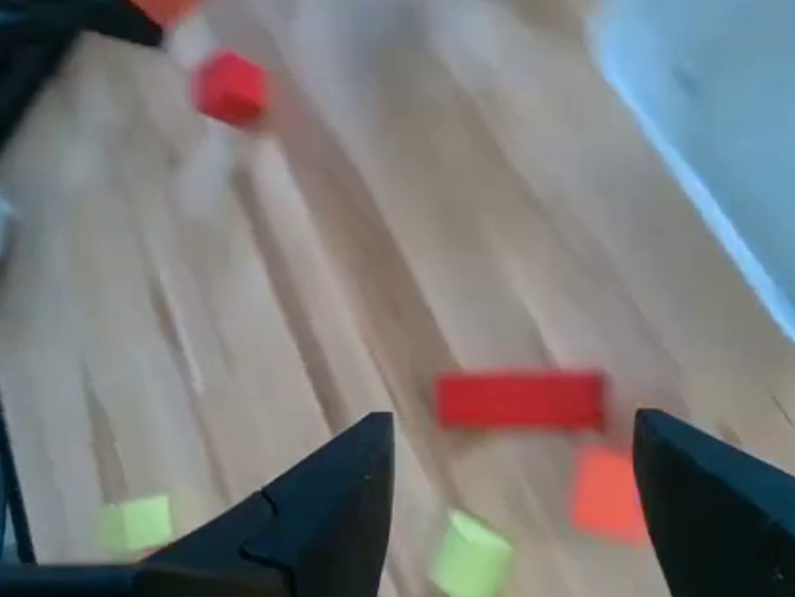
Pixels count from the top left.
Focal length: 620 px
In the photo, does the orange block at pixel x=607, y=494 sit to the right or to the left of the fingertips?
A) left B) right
B
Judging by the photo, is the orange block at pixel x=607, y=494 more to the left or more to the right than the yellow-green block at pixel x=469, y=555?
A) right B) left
A
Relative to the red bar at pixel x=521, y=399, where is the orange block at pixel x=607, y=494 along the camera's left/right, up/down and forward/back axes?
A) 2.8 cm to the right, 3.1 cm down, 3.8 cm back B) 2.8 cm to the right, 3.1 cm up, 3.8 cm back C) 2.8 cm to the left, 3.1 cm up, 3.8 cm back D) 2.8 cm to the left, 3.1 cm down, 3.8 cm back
A
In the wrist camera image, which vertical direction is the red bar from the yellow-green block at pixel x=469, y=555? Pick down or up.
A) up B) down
A
